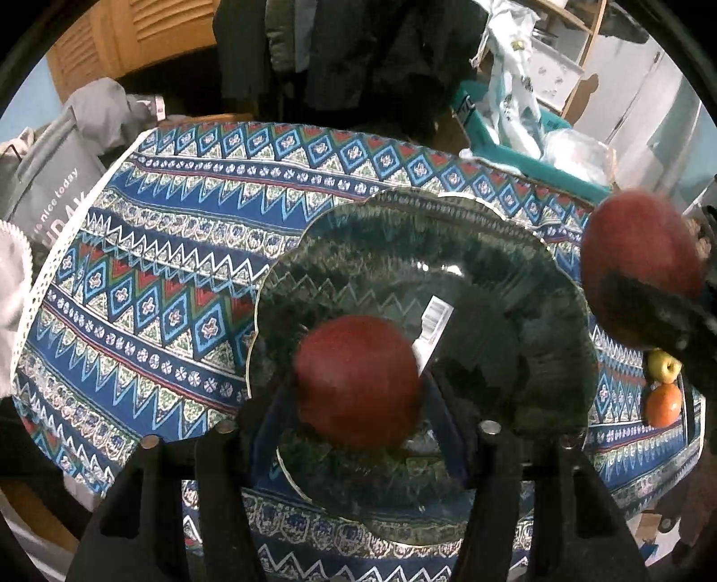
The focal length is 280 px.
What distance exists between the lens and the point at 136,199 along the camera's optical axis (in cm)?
21.5

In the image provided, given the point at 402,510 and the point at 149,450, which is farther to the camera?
the point at 402,510

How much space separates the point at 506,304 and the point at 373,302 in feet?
0.366

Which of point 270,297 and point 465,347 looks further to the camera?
point 465,347

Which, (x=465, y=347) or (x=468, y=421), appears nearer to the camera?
(x=468, y=421)

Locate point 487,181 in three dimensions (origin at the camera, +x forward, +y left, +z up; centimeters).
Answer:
(25.7, -14.4, 13.3)

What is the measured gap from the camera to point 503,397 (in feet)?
0.596

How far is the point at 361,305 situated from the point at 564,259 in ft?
0.677

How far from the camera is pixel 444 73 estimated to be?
35.1cm

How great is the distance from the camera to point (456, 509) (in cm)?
14.0

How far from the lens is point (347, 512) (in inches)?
4.59

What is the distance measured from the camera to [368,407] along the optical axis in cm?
8.8

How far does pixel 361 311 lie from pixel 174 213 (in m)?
0.211

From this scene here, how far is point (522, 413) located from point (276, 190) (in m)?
0.291

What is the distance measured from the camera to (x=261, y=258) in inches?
8.59

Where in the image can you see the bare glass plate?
(515, 250)

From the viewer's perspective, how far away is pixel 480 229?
201 millimetres

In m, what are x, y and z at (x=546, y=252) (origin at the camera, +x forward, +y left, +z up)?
(0.181, -0.154, 0.040)
